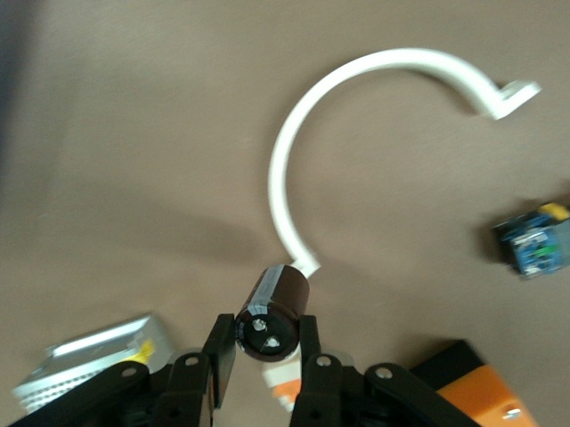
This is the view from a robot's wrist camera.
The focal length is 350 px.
Point to a small dark cylindrical capacitor, then give the depth in centimeters. It may not be in the frame, in which case answer absent.
Answer: (272, 311), 14 cm
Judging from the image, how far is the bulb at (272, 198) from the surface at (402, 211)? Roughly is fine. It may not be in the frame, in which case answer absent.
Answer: absent
In three-dimensional space, how far apart are the surface at (155, 246) and the surface at (206, 56)? Roughly is fine.
Answer: 14 cm.
